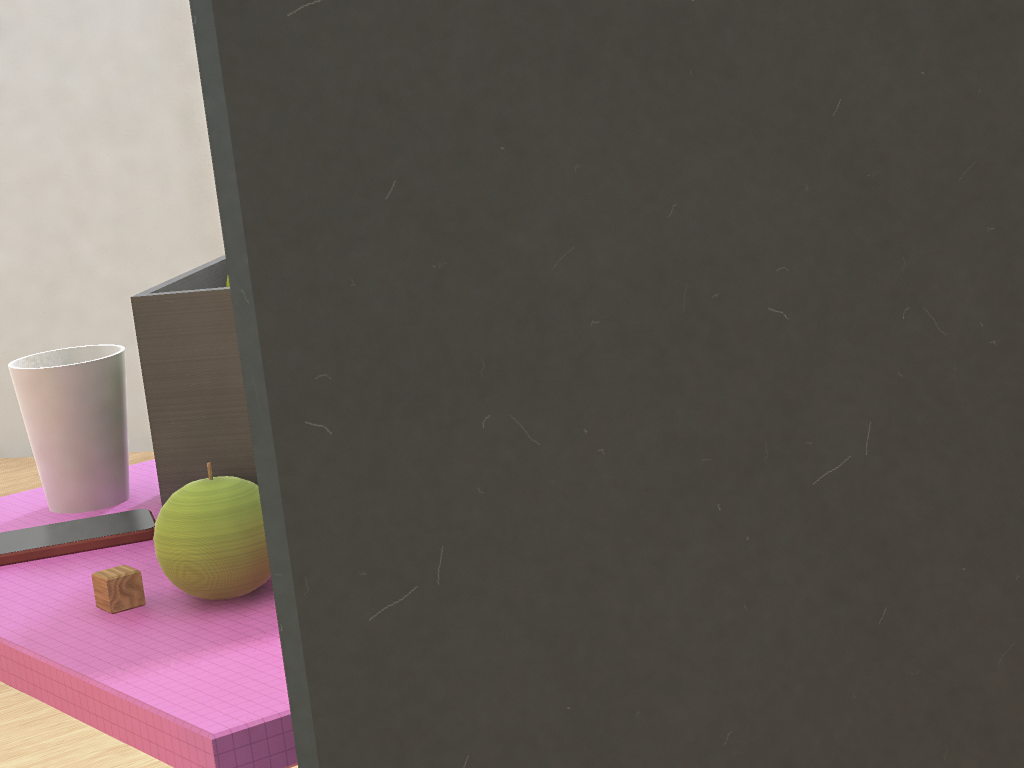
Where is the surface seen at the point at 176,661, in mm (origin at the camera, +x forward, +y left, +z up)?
(1251, 184, -152)

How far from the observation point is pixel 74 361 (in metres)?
1.689

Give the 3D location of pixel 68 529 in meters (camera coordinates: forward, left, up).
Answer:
(1.557, 0.303, -0.100)

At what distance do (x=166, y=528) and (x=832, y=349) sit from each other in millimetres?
421

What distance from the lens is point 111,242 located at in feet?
18.232

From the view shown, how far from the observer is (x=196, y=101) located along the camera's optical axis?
540.7 cm

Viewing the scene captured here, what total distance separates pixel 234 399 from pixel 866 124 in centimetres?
49.2

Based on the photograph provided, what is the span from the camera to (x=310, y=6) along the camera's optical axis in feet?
3.189

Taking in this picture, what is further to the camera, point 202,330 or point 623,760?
point 202,330

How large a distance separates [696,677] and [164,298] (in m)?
0.500

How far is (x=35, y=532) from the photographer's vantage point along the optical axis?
1.560 m

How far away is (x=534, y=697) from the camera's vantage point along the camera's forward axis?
1.073 metres

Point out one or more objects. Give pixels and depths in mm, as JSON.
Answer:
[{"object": "cup", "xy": [77, 424], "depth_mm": 1622}]

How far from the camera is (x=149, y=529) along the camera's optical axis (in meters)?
1.532

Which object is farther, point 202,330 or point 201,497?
point 202,330

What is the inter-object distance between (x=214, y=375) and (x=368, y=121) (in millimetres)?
502

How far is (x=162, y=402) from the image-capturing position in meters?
1.479

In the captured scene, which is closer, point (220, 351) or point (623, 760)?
point (623, 760)
